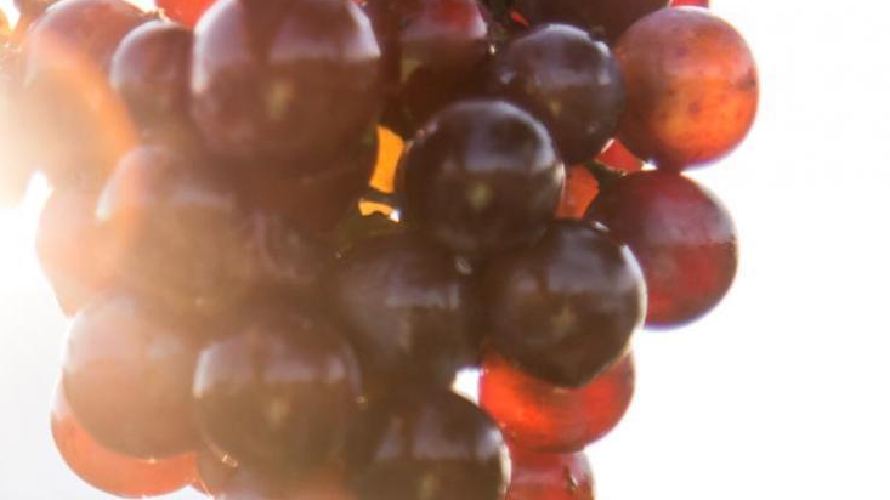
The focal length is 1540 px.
What's the camera's distance to the dark purple grape at pixel (283, 73) (inches)?
about 5.7 inches
How far from the single round grape at pixel (79, 85) is the dark purple grape at pixel (283, 73) (inches)?
about 1.4 inches
How far does the camera sit from the single round grape at pixel (79, 85) (inches)?
about 6.7 inches
What distance separates the point at (261, 220) from the camera (inches)?
about 6.1 inches
